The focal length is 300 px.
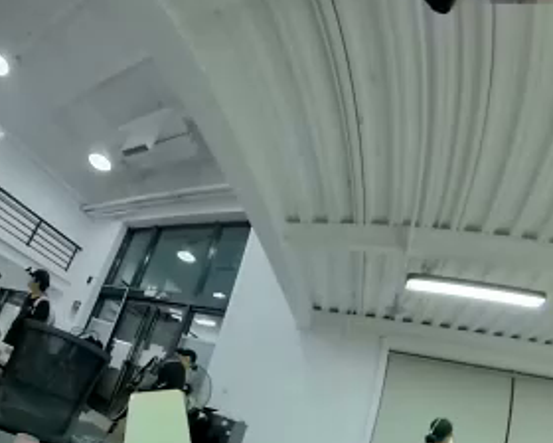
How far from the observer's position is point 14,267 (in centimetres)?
476.4

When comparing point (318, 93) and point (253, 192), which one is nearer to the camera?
point (318, 93)

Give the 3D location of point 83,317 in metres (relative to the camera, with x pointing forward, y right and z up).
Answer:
(5.224, -4.034, -1.918)

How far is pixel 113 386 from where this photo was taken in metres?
4.335

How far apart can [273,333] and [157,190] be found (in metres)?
4.191

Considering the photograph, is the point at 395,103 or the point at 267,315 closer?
the point at 395,103

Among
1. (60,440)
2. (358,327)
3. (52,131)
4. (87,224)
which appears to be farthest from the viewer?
(87,224)

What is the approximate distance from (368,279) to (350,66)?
90.78 inches

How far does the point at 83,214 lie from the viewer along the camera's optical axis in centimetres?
689.5

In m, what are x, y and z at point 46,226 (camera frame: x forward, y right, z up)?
(5.682, -5.211, 0.201)

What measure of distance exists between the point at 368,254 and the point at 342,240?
0.531 metres

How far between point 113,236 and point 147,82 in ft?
11.856

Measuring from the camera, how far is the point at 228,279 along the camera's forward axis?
5.487 meters

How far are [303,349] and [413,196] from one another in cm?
265.2

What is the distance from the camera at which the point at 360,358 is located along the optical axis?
3875 mm

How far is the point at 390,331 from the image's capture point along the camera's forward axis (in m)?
4.036

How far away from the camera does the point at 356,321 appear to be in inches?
165.81

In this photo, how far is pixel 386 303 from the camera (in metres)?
3.791

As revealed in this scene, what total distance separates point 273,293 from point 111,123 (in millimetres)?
4812

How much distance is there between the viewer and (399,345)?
392.9 cm

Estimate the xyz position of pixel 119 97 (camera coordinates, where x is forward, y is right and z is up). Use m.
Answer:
(5.421, -2.819, 2.605)

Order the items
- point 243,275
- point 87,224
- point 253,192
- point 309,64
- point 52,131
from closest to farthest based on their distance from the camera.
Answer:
point 309,64 → point 253,192 → point 243,275 → point 52,131 → point 87,224

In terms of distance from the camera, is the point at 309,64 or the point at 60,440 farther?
the point at 309,64
